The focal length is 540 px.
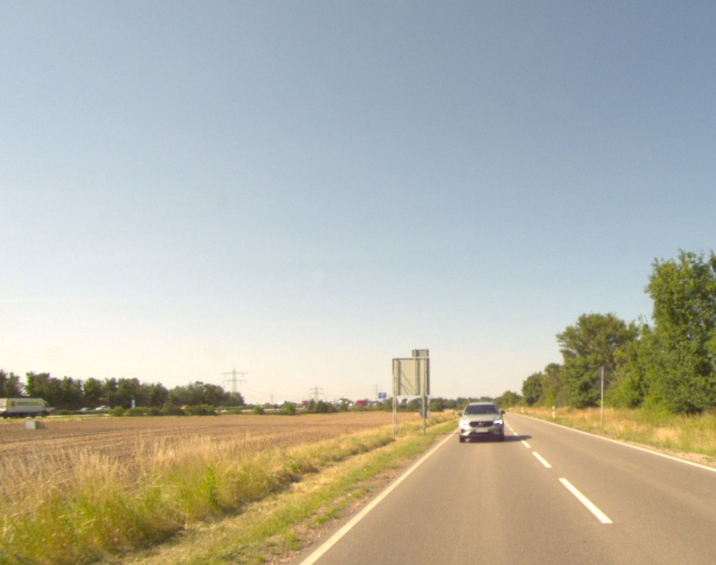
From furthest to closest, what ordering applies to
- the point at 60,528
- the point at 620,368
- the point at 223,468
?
the point at 620,368 > the point at 223,468 > the point at 60,528

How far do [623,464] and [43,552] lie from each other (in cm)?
1129

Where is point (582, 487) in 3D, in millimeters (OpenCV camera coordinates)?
(4222, 3771, 9024)

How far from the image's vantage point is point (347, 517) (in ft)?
26.1

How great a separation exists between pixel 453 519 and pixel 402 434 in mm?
21554

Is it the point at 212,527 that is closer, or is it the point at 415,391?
the point at 212,527

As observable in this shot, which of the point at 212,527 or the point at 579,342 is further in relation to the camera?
the point at 579,342

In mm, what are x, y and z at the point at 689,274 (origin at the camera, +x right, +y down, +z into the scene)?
(13404, -618, 20000)

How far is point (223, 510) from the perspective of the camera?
924 centimetres

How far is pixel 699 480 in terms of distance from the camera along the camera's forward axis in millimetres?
8833

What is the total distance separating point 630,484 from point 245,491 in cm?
742

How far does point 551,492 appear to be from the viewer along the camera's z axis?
874 cm

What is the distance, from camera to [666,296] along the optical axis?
20.3 metres

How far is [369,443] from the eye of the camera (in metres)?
20.7

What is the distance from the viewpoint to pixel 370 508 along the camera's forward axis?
854cm

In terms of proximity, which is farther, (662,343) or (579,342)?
(579,342)

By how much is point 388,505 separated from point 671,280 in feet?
57.8

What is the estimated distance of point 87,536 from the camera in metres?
6.40

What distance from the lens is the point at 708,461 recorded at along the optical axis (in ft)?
37.7

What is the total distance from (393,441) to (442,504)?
1581 cm

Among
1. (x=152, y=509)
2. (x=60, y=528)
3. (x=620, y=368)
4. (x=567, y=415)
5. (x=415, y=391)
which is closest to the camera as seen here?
(x=60, y=528)

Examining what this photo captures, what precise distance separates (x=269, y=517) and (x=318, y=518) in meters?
1.07

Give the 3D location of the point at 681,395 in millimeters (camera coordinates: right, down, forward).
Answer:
(13685, 4451, 20037)
